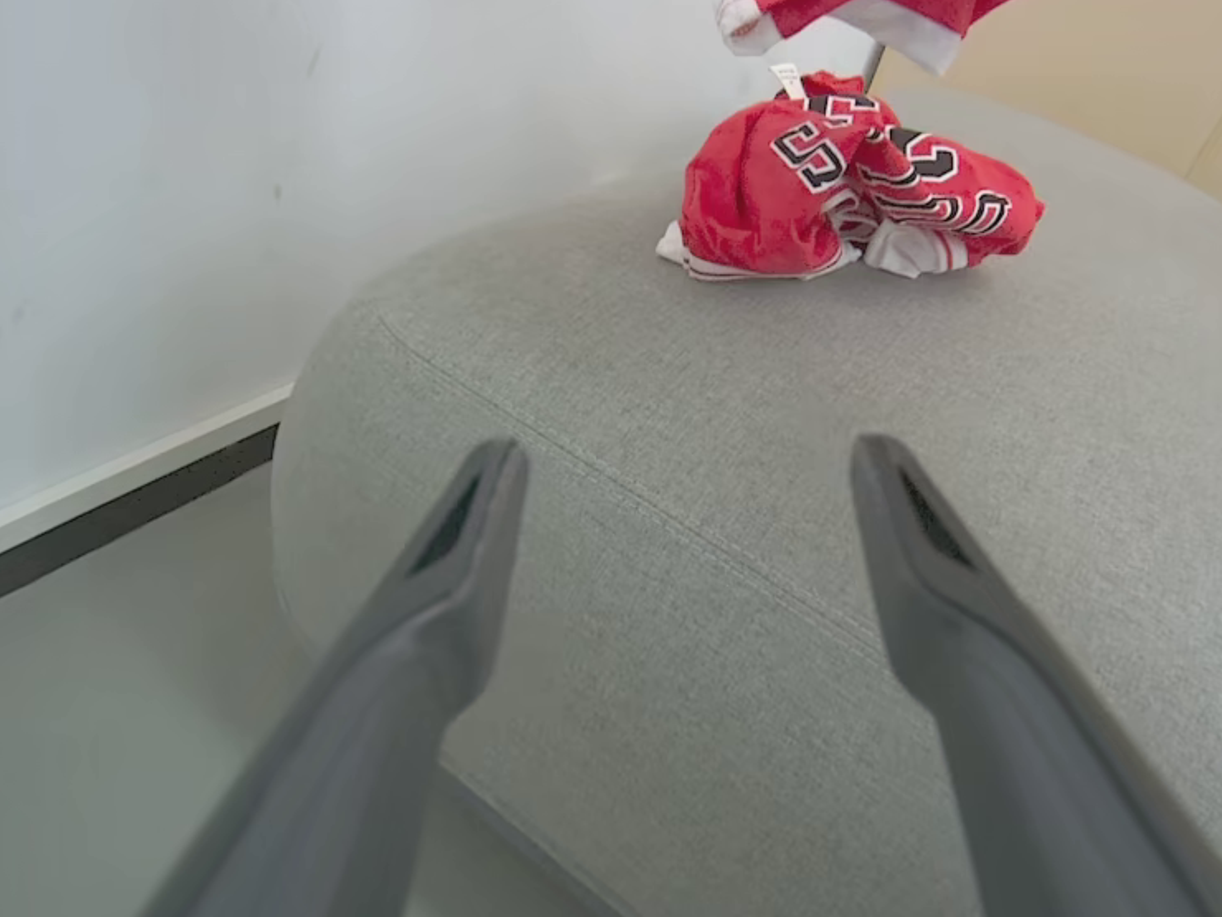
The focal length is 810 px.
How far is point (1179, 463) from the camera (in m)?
0.410
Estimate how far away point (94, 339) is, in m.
0.538
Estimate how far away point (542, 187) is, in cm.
88.7
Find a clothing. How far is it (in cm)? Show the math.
Position in the image: (826, 185)
Endpoints: (686, 178), (1016, 172)
Span in pixels = √((1016 − 686)² + (178 − 172)²) = 330 px
Real span ≈ 17.9 cm
Depth = focal length × real span / span in pixels = 810 × 17.9 / 330 = 43.9 cm
